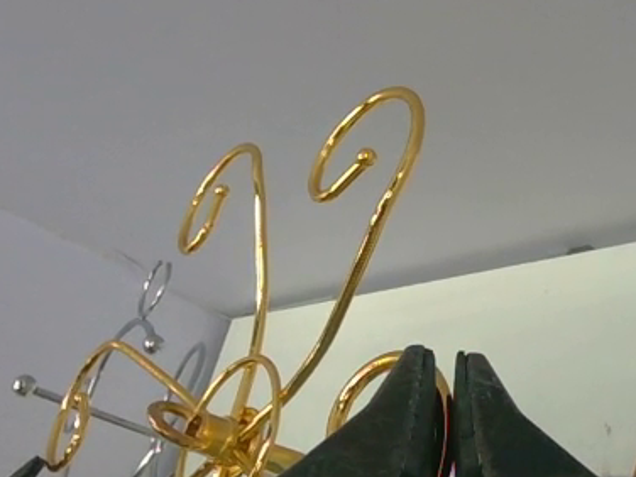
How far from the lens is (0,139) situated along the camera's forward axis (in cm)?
75.7

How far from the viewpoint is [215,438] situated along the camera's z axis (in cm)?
23.5

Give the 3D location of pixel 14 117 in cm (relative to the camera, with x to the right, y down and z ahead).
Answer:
(-26.0, -10.5, 70.7)

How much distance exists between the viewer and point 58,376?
91.3 centimetres

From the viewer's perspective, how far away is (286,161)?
2.098 feet

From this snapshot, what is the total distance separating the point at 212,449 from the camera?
23.5 centimetres

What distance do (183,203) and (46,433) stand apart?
33.2 centimetres

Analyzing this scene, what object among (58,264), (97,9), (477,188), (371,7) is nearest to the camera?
(371,7)

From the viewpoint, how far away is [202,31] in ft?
1.71

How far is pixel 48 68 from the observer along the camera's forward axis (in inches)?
24.45

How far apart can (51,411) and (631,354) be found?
671 mm

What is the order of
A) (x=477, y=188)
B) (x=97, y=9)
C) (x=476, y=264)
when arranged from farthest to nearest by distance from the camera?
(x=476, y=264)
(x=477, y=188)
(x=97, y=9)

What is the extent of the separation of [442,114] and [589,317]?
200 millimetres

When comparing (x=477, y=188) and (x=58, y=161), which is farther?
(x=58, y=161)

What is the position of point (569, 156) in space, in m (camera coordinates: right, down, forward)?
(0.182, -0.060, 0.514)

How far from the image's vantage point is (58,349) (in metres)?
0.92

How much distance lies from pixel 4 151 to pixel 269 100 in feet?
1.12

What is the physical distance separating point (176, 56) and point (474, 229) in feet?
0.93

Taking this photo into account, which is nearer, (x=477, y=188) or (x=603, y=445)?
(x=603, y=445)

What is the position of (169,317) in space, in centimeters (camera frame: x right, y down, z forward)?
(-18.6, 10.4, 100.6)

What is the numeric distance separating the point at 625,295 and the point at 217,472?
1.322 feet

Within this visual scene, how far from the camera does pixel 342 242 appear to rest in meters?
0.75

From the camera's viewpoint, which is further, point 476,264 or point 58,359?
point 58,359
